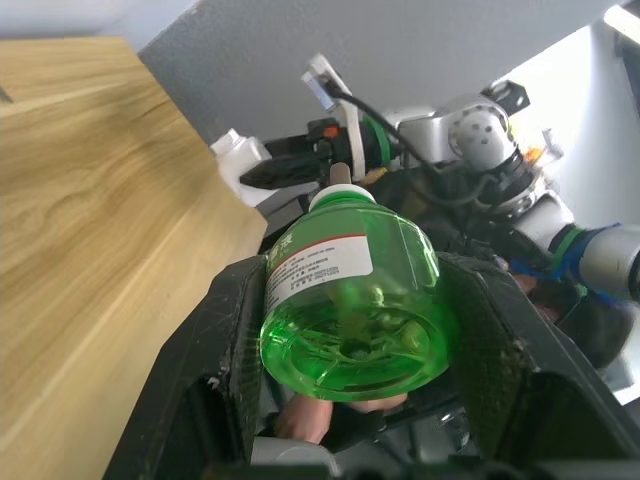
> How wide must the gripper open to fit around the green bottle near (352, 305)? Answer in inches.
About 1.3 inches
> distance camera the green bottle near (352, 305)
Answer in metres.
About 0.072 metres
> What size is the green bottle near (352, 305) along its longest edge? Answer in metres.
About 0.058 metres
